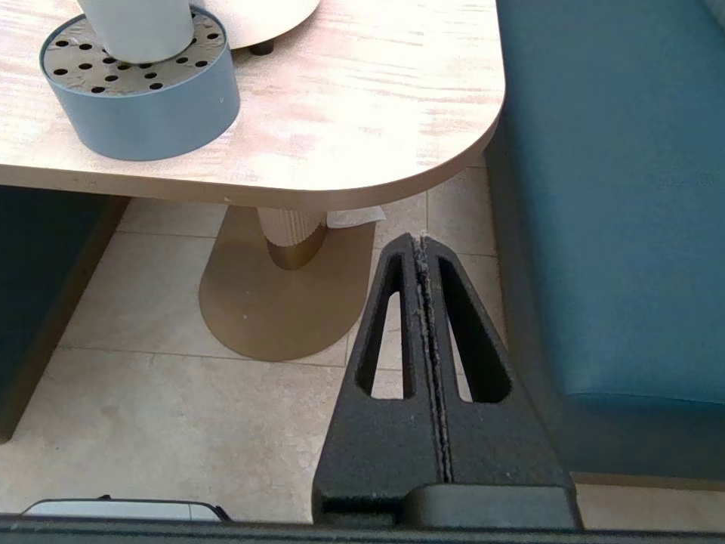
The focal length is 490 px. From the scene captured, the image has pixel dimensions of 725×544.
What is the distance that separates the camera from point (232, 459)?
0.907 m

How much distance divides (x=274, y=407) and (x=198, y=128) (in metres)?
0.736

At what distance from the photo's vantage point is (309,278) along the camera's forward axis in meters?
1.134

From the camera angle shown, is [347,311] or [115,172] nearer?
[115,172]

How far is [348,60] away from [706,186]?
0.646 m

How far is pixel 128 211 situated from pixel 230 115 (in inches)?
41.34

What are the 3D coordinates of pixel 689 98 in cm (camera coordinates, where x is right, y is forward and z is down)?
(60.2, 87.6, -32.0)

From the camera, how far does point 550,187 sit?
748 millimetres

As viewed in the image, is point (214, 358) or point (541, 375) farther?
point (214, 358)

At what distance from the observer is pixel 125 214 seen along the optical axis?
49.44 inches

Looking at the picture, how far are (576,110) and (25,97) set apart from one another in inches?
32.25

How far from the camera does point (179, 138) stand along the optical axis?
1.065 feet

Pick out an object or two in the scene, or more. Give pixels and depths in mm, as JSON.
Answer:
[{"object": "tray", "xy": [143, 113], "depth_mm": 301}]

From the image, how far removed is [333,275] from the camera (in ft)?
3.738

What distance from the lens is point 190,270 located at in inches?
45.38

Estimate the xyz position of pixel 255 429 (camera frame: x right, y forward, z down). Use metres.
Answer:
(-0.207, 0.938, 0.305)

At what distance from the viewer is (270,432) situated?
3.071 ft

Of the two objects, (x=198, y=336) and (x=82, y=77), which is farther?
(x=198, y=336)
